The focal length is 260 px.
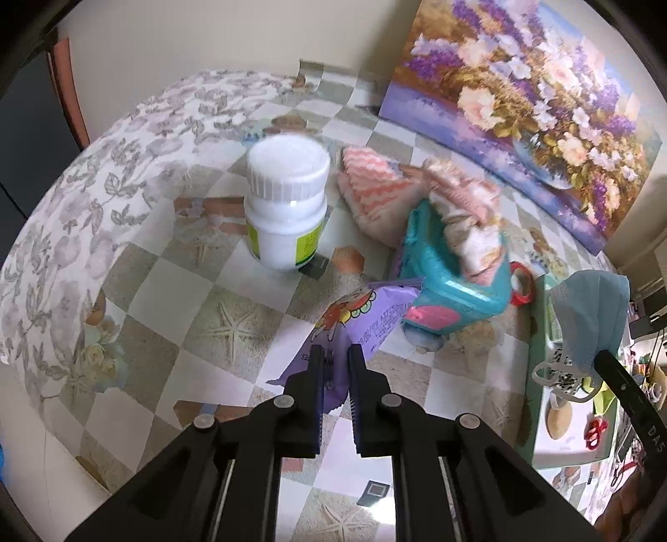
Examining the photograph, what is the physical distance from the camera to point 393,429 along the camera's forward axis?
0.214 ft

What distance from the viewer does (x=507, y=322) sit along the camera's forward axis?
0.236 metres

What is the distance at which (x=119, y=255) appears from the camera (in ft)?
0.630

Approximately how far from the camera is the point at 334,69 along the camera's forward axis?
34.4 centimetres

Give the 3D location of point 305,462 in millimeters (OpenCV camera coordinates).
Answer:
(-20, 129, 156)

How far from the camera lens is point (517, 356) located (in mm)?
221

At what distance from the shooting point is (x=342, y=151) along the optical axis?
0.979ft

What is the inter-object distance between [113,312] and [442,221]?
27.6cm

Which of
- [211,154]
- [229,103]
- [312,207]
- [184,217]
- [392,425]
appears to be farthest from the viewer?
[229,103]

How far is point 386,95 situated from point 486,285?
0.375 m

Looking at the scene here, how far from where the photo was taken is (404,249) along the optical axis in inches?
6.80

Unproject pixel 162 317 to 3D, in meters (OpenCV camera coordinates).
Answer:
(-0.143, 0.026, 0.179)

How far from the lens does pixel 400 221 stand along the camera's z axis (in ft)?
0.641

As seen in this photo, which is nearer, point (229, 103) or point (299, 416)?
point (299, 416)

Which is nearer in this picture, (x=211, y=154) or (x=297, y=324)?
(x=297, y=324)

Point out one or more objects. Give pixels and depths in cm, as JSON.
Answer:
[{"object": "floral cloth", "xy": [471, 221], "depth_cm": 12.3}, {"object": "teal toy case", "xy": [446, 267], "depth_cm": 14.0}, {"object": "pink zigzag cloth", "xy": [371, 188], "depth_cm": 24.3}, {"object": "purple tissue pack", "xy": [359, 321], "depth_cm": 12.4}, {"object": "white bottle", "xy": [288, 204], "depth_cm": 14.4}]

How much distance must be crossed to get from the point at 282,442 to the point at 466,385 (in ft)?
0.662

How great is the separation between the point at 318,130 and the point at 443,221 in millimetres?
268
